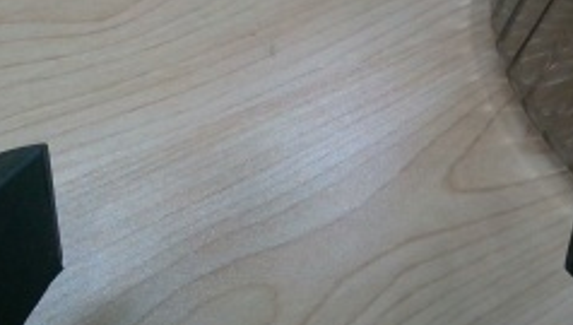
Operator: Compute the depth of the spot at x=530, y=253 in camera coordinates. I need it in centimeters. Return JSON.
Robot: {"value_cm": 12.7}
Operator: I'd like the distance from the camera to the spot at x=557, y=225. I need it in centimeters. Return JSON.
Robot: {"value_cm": 13.2}
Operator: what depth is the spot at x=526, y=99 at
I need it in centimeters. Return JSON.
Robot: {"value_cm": 14.9}
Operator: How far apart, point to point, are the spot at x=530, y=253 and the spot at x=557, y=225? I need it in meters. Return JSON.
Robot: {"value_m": 0.012}
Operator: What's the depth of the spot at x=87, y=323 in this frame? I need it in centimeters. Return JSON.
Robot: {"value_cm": 10.5}
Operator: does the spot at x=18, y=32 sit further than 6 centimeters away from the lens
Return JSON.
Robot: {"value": true}
